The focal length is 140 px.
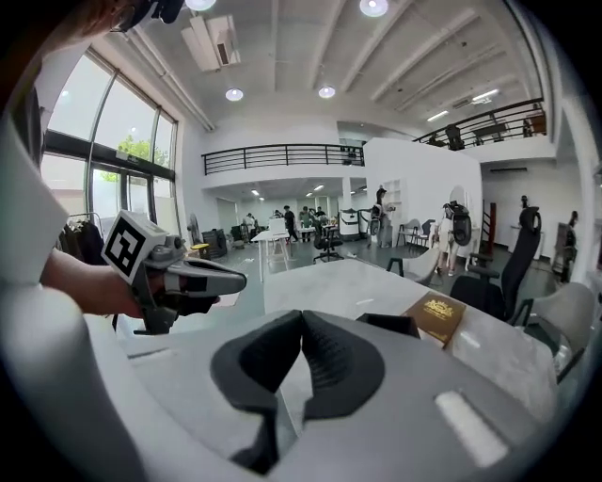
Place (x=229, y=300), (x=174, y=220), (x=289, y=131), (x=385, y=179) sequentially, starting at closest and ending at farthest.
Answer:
1. (x=229, y=300)
2. (x=174, y=220)
3. (x=385, y=179)
4. (x=289, y=131)

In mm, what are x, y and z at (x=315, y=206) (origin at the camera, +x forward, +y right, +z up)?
(7197, 722, 1724)

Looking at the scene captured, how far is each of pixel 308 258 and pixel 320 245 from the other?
2.478 feet

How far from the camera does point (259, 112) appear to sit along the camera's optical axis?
423.2 centimetres

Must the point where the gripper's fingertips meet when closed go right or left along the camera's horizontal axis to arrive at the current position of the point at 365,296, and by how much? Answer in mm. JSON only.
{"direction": "right", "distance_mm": 276}

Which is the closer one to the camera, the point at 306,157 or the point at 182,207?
the point at 182,207

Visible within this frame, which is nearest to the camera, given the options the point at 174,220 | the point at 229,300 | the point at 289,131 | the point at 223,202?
the point at 229,300

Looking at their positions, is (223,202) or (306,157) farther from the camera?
(223,202)

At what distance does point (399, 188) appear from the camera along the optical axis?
345.8 centimetres

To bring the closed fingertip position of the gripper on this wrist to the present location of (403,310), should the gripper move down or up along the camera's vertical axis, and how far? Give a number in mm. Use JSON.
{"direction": "down", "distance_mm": 200}

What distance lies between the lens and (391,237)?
373.8 cm

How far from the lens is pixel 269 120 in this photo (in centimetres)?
436.5

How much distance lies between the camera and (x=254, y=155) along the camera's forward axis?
4.58 metres

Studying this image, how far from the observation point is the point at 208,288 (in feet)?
0.49

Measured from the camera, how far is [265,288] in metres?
0.68

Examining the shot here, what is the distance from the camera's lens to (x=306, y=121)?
456.9 cm

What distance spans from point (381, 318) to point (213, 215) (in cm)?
643.0

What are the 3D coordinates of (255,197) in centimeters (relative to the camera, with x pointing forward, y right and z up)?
(662.8, -228.2, 210.2)

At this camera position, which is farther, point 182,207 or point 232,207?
point 232,207

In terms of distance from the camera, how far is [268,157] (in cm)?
468.5

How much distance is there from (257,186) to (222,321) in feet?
17.10

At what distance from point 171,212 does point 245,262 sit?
2624mm

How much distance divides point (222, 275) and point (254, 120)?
6.41m

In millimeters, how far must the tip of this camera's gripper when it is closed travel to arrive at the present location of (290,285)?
621

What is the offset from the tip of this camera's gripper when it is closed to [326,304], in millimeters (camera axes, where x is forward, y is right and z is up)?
(417, 106, -202)

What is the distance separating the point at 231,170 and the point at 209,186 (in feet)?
3.30

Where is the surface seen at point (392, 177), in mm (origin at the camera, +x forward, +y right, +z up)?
(3720, 2811, 1928)
